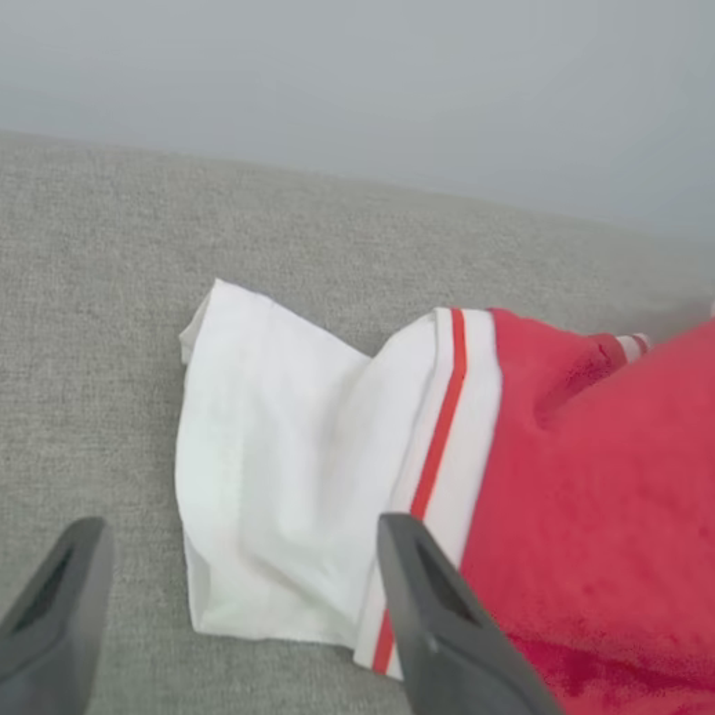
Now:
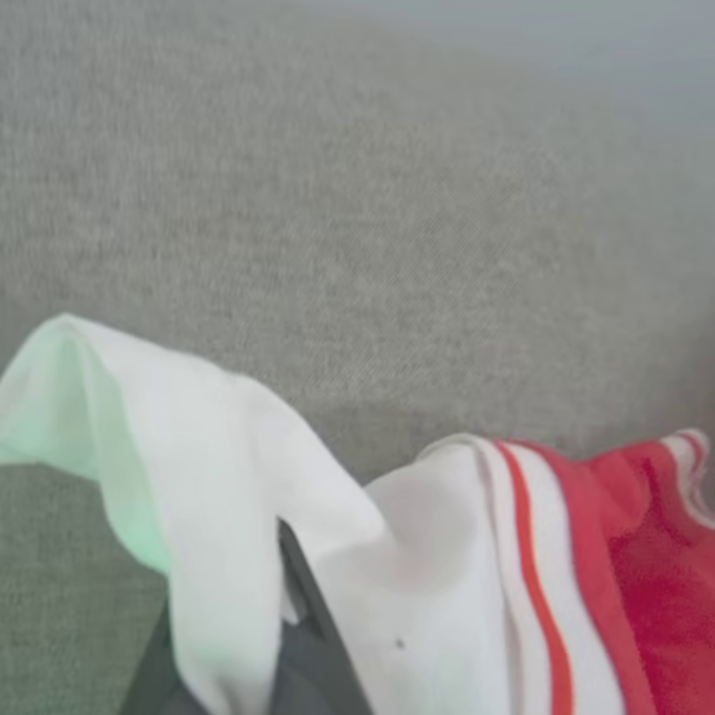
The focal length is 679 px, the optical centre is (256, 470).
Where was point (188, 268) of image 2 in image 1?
[267, 257]
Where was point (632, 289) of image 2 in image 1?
[592, 289]
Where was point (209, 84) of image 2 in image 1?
[276, 186]
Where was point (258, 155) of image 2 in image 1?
[308, 214]
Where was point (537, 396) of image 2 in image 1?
hidden
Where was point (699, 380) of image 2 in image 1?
[662, 341]
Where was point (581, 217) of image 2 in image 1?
[543, 252]
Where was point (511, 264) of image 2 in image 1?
[489, 270]
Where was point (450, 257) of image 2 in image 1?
[443, 264]
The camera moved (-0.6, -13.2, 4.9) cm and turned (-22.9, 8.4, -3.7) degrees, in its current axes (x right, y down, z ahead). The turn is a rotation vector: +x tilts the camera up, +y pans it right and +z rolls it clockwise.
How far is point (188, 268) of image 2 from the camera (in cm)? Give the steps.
In image 1: (267, 257)
Lens distortion: small
Corrected for the turn = (267, 257) rotated by (22.9, -8.4, 3.7) degrees = (183, -112)
Shift in y = -112 - 268 = -380 px
Pixels from centre = -112 - 470 = -582 px
Depth = (focal length * move down - pixels from centre * move ahead) / shift = (679 * (-13.2) - (-582) * 4.9) / (-380) = (-8962.8 - (-2851.8)) / (-380) = -6111 / (-380) = 16.1 cm
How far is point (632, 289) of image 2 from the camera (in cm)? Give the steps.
In image 1: (592, 289)
Lens distortion: small
Corrected for the turn = (592, 289) rotated by (22.9, -8.4, 3.7) degrees = (550, -6)
Shift in y = -6 - 289 = -295 px
Pixels from centre = -6 - 470 = -476 px
Depth = (focal length * move down - pixels from centre * move ahead) / shift = (679 * (-13.2) - (-476) * 4.9) / (-295) = (-8962.8 - (-2332.4)) / (-295) = -6630.4 / (-295) = 22.5 cm
